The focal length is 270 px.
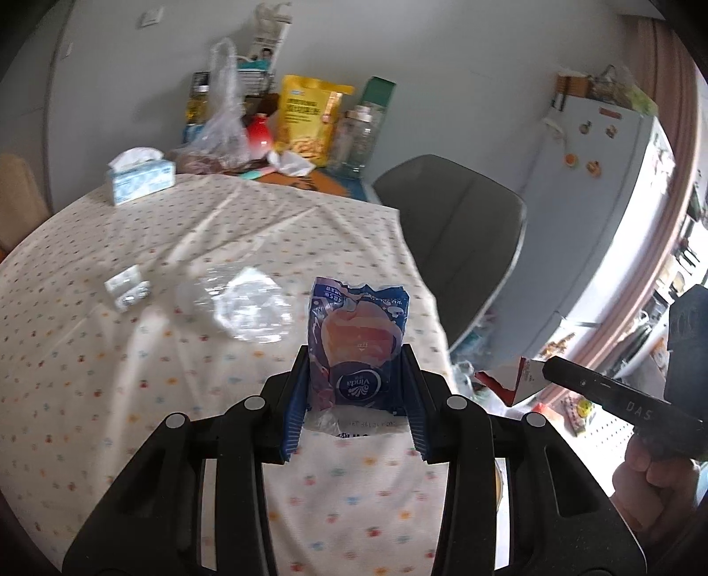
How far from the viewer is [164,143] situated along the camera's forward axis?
0.831 meters

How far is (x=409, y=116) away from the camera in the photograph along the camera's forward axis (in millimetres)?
869

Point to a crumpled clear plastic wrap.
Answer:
(248,306)

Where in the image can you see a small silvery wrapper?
[126, 288]

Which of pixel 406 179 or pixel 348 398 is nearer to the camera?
pixel 348 398

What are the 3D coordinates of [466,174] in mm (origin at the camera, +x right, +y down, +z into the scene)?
(340, -331, 730)

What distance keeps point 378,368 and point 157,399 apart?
0.173 metres

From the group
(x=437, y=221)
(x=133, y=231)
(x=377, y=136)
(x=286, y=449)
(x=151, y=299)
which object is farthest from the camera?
(x=377, y=136)

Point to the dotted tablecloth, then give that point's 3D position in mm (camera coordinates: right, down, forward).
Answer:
[133, 377], at (-177, 75, 155)

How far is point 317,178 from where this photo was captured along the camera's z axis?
701 millimetres

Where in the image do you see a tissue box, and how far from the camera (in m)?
[140, 177], 0.361 m

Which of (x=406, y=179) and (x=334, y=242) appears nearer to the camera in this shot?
(x=334, y=242)

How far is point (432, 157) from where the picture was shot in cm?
77.2

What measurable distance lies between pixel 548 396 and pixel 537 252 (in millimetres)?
821

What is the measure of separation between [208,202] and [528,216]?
3.879 ft

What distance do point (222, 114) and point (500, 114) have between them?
102.1 cm

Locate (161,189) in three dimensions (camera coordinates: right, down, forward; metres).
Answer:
(-0.385, -0.188, 0.420)

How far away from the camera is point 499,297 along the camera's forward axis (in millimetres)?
1151

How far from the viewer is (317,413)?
0.349ft

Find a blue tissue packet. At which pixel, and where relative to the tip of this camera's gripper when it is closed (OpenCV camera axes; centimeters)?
(357,346), offset (0.2, -0.9, -2.1)

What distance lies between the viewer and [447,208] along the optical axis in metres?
0.741

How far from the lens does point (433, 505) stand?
0.467 feet
